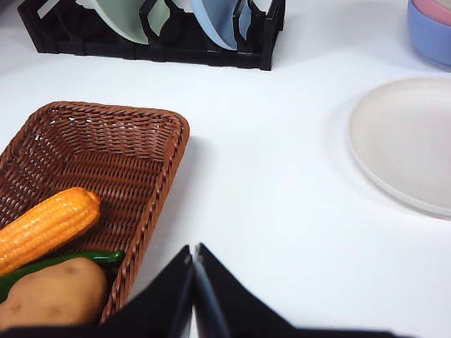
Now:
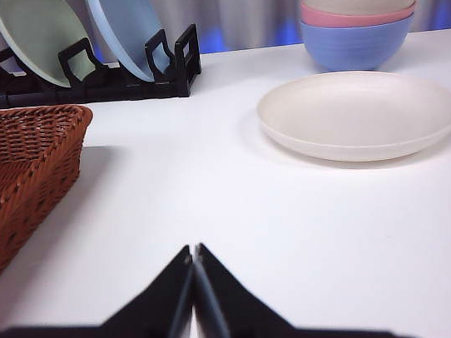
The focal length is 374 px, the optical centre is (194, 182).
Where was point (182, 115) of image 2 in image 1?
[265, 100]
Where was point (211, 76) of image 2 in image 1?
[296, 36]
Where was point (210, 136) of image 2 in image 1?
[294, 139]
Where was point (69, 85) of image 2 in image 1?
[147, 42]
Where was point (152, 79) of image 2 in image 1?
[235, 48]
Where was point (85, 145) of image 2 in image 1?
hidden
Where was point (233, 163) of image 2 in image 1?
[317, 184]
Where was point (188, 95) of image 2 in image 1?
[270, 67]
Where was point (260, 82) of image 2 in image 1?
[349, 57]
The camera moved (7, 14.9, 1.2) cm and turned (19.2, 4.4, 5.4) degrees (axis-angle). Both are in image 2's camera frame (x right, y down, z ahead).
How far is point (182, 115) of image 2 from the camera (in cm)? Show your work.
In image 1: (265, 100)
Lens distortion: small
Corrected for the turn = (265, 100) rotated by (-19.2, -4.4, -5.4) degrees = (232, 222)
Shift in y = 222 − 115 = 107 px
Pixels from centre = 222 − 182 = 40 px
Depth = (focal length × move down − pixels from centre × move ahead) ÷ shift = (374 × 14.9 − 40 × 1.2) ÷ 107 = (5572.6 − 48) ÷ 107 = 5524.6 ÷ 107 = 51.6 cm
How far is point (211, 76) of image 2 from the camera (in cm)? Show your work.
In image 1: (296, 36)
Lens distortion: small
Corrected for the turn = (296, 36) rotated by (-19.2, -4.4, -5.4) degrees = (252, 162)
Shift in y = 162 − 76 = 86 px
Pixels from centre = 162 − 182 = -20 px
Depth = (focal length × move down − pixels from centre × move ahead) ÷ shift = (374 × 14.9 − (-20) × 1.2) ÷ 86 = (5572.6 − (-24)) ÷ 86 = 5596.6 ÷ 86 = 65.1 cm
